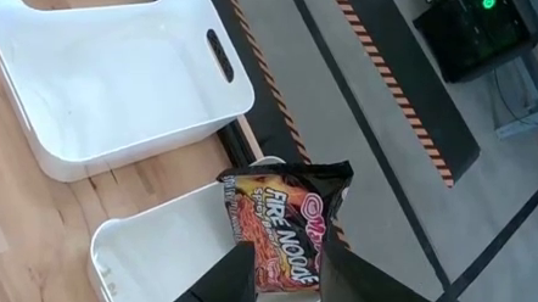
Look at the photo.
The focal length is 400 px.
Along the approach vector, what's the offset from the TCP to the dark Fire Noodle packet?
20.0 cm ahead.

